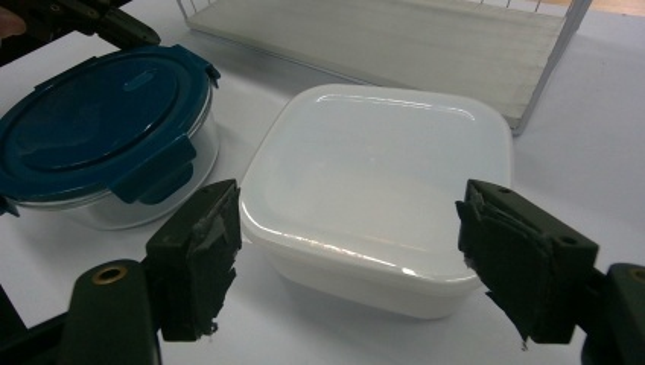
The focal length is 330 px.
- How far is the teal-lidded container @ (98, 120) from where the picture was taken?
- 20.8 cm
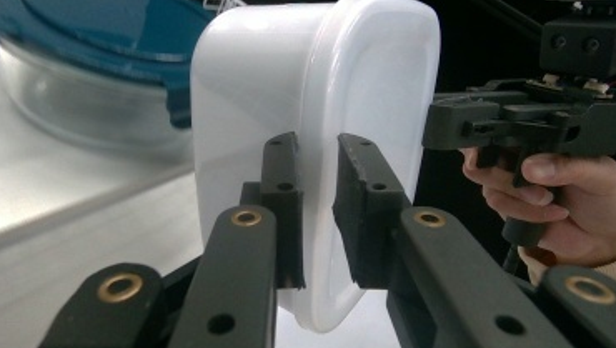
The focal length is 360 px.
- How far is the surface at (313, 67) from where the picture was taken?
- 12.2 cm
